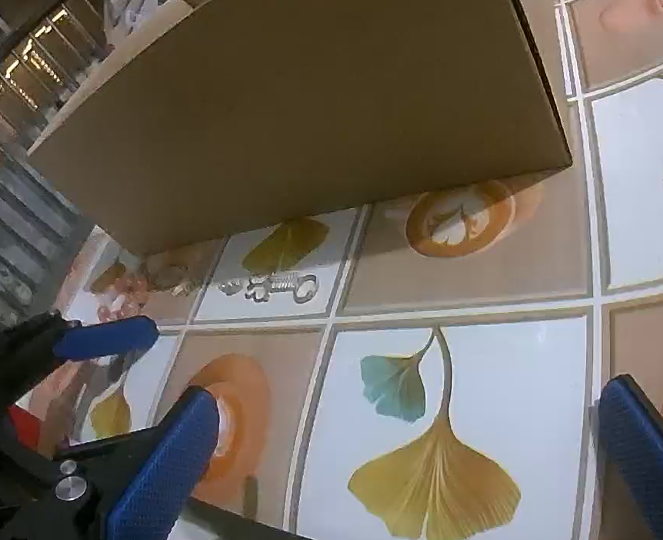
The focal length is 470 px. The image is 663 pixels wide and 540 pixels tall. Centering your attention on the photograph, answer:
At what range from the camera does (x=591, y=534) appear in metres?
0.09

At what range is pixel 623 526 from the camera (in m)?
0.08

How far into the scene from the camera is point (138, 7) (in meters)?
1.77

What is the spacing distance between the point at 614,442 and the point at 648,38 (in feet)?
0.56

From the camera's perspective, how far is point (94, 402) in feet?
0.85

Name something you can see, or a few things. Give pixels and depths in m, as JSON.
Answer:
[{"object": "box", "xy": [318, 80], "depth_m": 0.167}, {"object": "jewelry", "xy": [272, 286], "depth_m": 0.217}]

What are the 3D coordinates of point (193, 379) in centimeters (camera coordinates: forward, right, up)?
(21.3, -6.6, -5.1)

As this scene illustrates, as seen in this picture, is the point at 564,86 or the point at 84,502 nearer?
the point at 84,502

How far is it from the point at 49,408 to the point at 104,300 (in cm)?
9.4

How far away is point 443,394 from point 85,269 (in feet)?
1.20

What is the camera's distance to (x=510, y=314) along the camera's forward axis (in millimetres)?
138

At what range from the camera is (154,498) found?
80mm

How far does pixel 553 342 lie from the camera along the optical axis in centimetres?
12.3

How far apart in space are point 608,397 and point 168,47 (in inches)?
7.53

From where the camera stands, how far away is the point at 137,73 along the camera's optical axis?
18.5cm

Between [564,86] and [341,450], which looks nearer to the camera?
[341,450]

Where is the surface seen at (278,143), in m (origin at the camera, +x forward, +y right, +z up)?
(0.201, -0.024, 0.055)

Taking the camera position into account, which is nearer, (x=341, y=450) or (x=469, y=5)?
(x=469, y=5)
